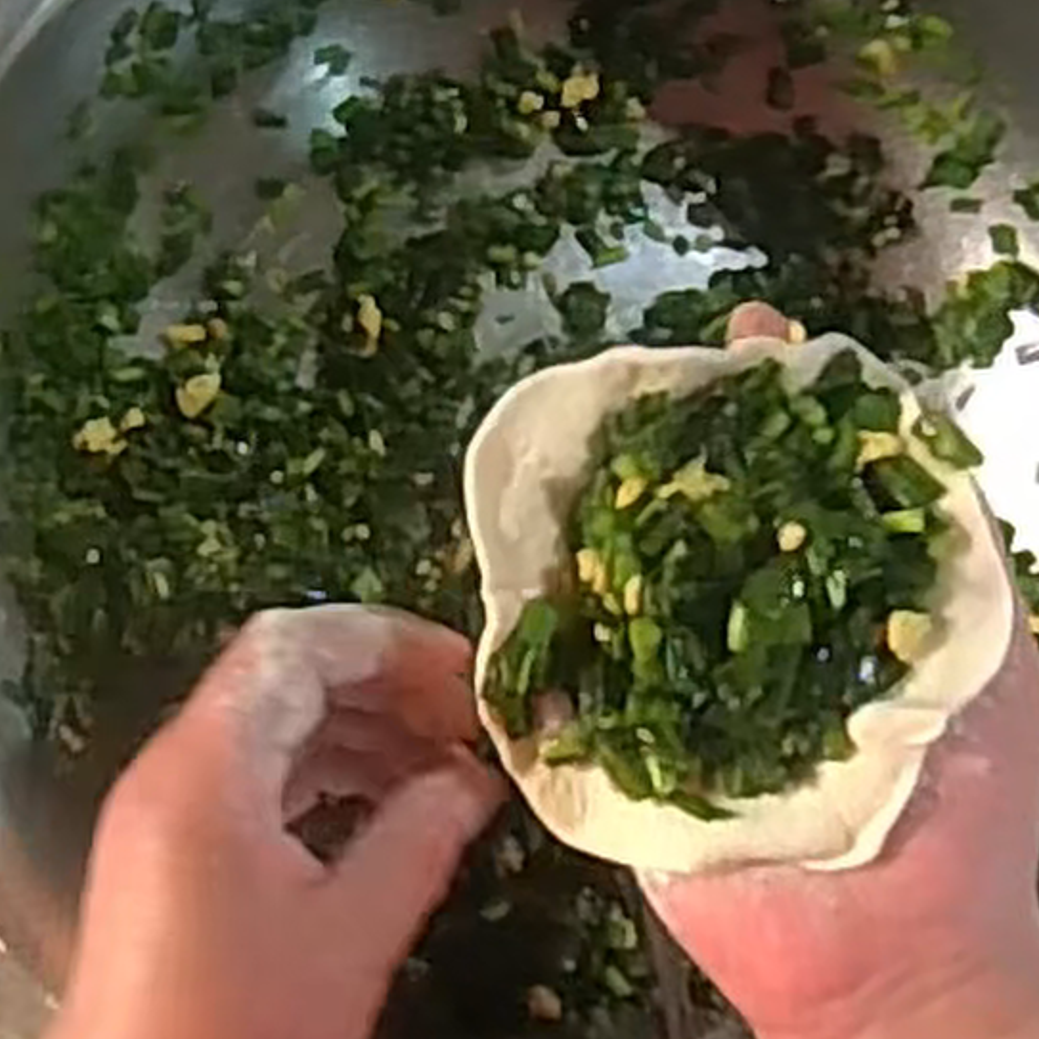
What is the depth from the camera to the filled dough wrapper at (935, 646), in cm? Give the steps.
Edge pixels: (481, 605), (1019, 605)
Real size parallel to the image plane ≈ 11.1 cm
Apparent size = 1019 − 481 = 538 px
Focal length ≈ 1530 px
Distance = focal length × real size / apparent size = 1530 × 11.1 / 538 = 31.6 cm
